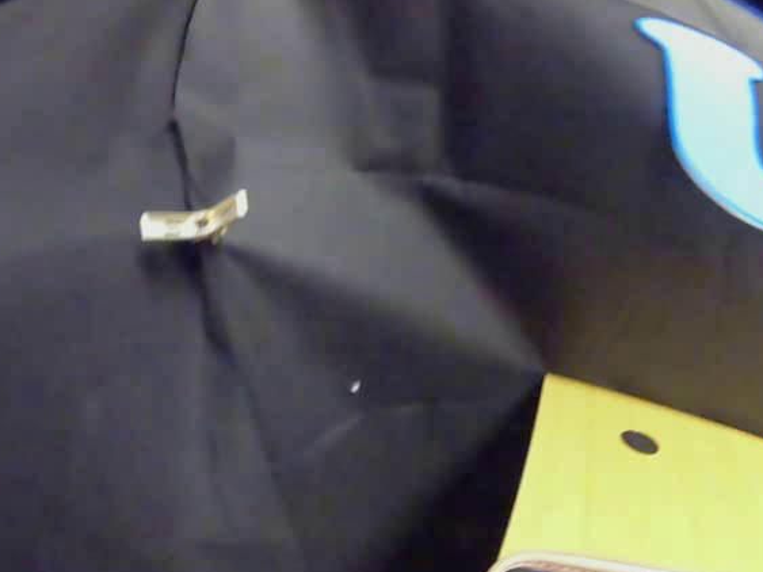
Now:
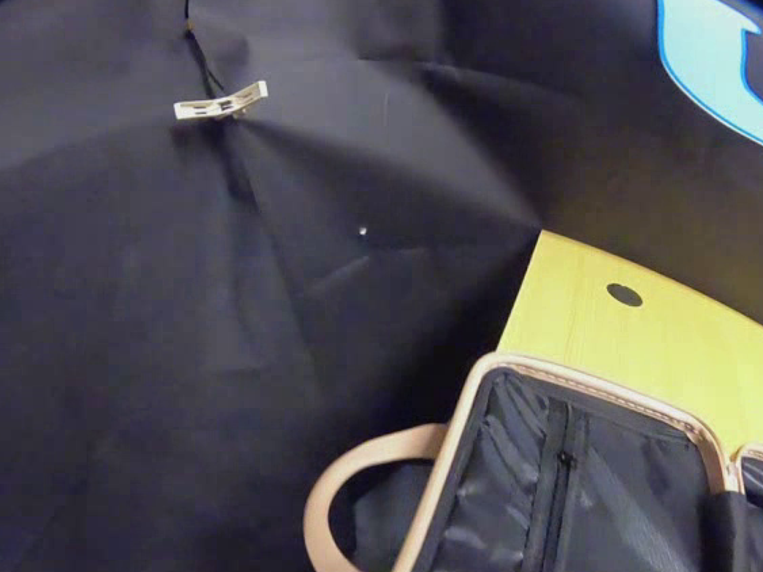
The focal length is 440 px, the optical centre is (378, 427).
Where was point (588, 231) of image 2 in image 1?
[597, 370]
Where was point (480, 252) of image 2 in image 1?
[481, 406]
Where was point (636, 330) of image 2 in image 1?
[655, 482]
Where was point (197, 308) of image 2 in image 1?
[165, 470]
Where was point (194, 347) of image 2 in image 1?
[161, 514]
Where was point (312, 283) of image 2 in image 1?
[298, 444]
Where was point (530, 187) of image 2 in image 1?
[535, 324]
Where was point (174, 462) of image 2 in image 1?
out of view
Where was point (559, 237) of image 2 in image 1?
[565, 381]
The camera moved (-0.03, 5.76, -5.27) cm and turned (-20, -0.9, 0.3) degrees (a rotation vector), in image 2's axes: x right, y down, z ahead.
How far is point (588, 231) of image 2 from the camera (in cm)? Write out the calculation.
Same point in image 1: (597, 370)
Lens distortion: too large to triangulate
Estimated depth ≈ 57.2 cm
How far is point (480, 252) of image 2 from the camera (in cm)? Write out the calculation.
Same point in image 1: (481, 406)
Lens distortion: too large to triangulate
Estimated depth ≈ 64.4 cm
